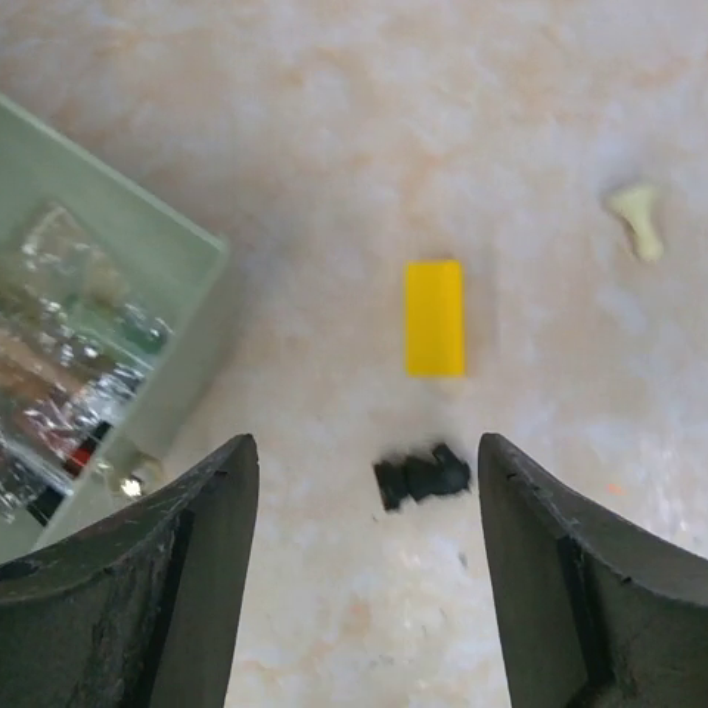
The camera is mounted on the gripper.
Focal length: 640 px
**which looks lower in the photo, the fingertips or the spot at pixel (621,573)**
the spot at pixel (621,573)

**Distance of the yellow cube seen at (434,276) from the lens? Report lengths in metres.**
0.276

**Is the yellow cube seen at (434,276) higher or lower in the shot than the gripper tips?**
higher

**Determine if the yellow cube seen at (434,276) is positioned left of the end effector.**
no

